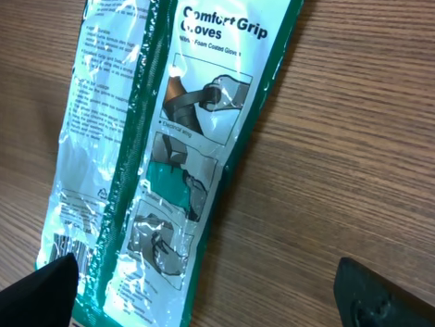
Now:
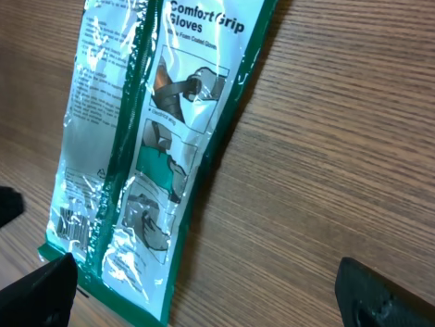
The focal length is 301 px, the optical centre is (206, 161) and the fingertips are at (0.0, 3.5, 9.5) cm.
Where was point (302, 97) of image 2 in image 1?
[329, 104]
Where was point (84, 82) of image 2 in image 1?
[84, 95]
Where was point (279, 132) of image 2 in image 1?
[305, 140]
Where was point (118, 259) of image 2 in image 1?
[123, 288]
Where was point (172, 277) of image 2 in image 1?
[189, 304]
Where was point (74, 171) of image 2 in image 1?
[71, 193]
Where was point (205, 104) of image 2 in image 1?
[227, 113]
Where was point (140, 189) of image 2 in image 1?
[149, 209]
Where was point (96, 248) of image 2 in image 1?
[97, 277]
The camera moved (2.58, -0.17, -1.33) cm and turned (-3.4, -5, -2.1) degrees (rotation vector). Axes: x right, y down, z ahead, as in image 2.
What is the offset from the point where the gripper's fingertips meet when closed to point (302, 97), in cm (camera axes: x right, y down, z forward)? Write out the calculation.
In image 1: (329, 104)
Lens distortion: small
Corrected for the turn = (329, 104) rotated by (3.4, 5, 2.1) degrees = (365, 88)
Shift in x = 365 - 302 = 63 px
Pixels from centre = 365 - 206 = 159 px
Depth = (focal length × move right - pixels from centre × move ahead) / shift = (301 × 2.58 - 159 × (-1.33)) / 63 = (776.58 - (-211.47)) / 63 = 988.05 / 63 = 15.7 cm
Right of the camera = (x - centre x) × depth / focal length = (302 - 206) × 15.7 / 301 = 5.0 cm
Down from the camera = (y - centre y) × depth / focal length = (97 - 161) × 15.7 / 301 = -3.3 cm
From the fingertips = (right, down, depth) - fingertips = (5.0, -3.3, 15.7) - (0.0, 3.5, 9.5) = (5.0, -6.8, 6.2) cm
Between the fingers? no
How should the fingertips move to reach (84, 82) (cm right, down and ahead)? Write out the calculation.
In image 1: (84, 95)
Lens distortion: small
Corrected for the turn = (84, 95) rotated by (3.4, 5, 2.1) degrees = (115, 74)
Shift in x = 115 - 84 = 31 px
Pixels from centre = 115 - 206 = -91 px
Depth = (focal length × move right - pixels from centre × move ahead) / shift = (301 × 2.58 - (-91) × (-1.33)) / 31 = (776.58 - 121.03) / 31 = 655.55 / 31 = 21.1 cm
Right of the camera = (x - centre x) × depth / focal length = (84 - 206) × 21.1 / 301 = -8.6 cm
Down from the camera = (y - centre y) × depth / focal length = (82 - 161) × 21.1 / 301 = -5.5 cm
From the fingertips = (right, down, depth) - fingertips = (-8.6, -5.5, 21.1) - (0.0, 3.5, 9.5) = (-8.6, -9.0, 11.6) cm
Between the fingers? no
